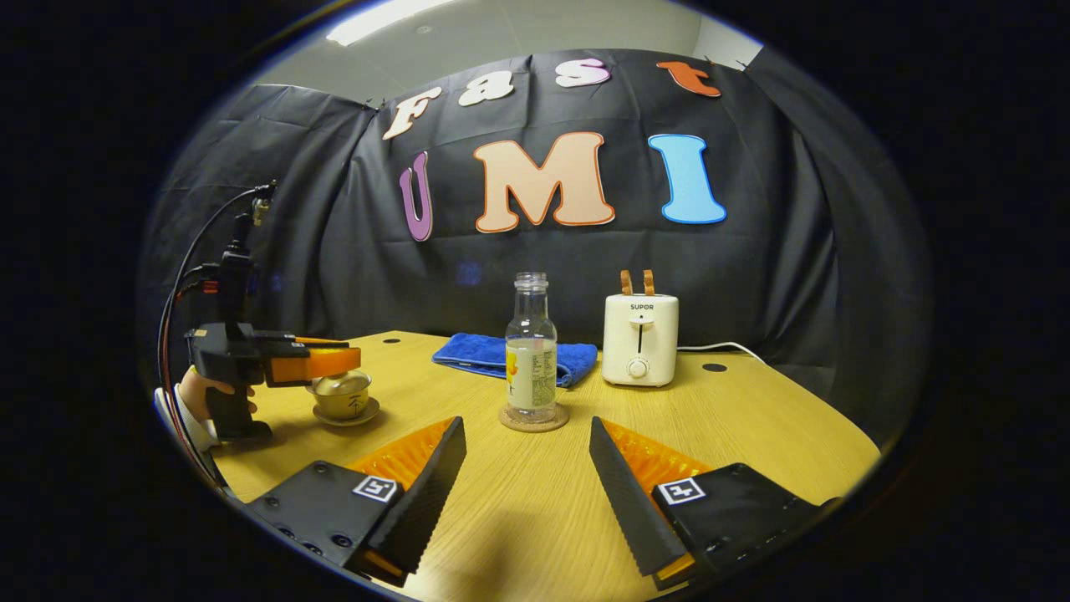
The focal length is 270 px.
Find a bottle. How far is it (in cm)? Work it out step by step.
Position in the image: (529, 333)
Endpoints: (506, 348), (556, 348)
Apparent size = 556 - 506 = 50 px
Physical size ~ 5.5 cm
Depth = focal length * physical size / apparent size = 270 * 5.5 / 50 = 29.7 cm
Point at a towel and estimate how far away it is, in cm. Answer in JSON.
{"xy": [473, 352], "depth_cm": 53.3}
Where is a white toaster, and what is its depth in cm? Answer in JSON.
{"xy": [640, 314], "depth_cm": 37.9}
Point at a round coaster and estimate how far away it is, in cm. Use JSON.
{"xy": [540, 427], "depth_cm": 28.6}
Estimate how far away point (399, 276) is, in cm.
81.4
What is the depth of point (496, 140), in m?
0.634
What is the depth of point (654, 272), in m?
0.566
